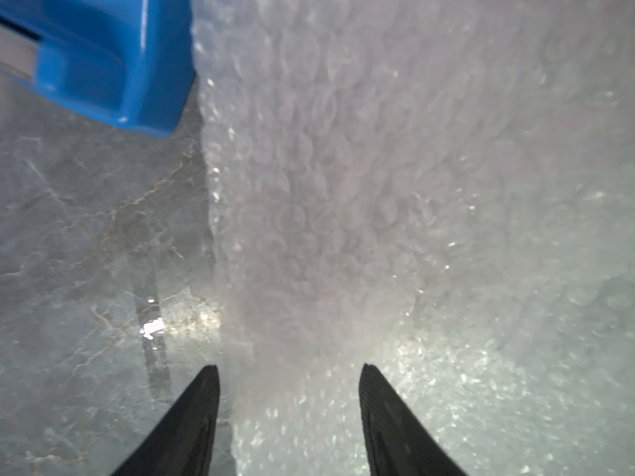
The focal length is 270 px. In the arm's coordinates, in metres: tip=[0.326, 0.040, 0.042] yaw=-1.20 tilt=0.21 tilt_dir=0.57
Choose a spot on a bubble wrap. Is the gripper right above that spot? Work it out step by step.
Bubble wrap: pixel (434, 146)
Going straight down, the gripper lands at: (291, 332)
Gap right in the picture ≈ 0.051 m
Gap up in the picture ≈ 0.077 m
Picture right, in the arm's axes = (cos(yaw), sin(yaw)) = (cos(-1.20), sin(-1.20)) = (0.362, -0.932)
Picture up, in the arm's axes = (-sin(yaw), cos(yaw)) = (0.932, 0.362)
Move = gap right × picture right + gap up × picture up = 0.051 × (0.362, -0.932) + 0.077 × (0.932, 0.362) = (0.090, -0.020) m
New position = tip + move = (0.326, 0.040) + (0.090, -0.020) = (0.416, 0.020) m
Length of the move = √(0.090² + (-0.020)²) = 0.092 m
Lined up (within 0.02 m)? 0.092 ≥ 0.02, so no
